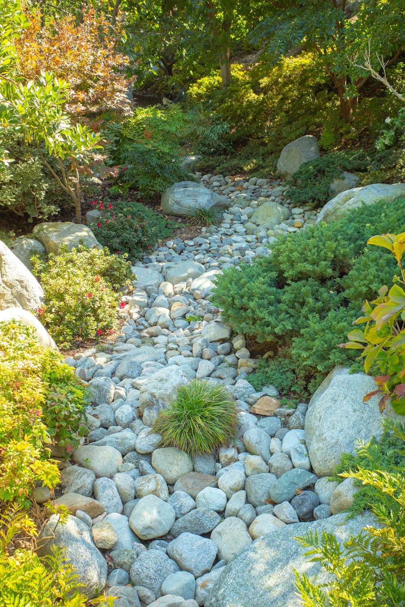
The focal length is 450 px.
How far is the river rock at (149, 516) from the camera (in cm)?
275.4
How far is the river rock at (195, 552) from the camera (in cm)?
258.2
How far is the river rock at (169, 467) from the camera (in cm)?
311.9
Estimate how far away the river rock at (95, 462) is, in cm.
307.0
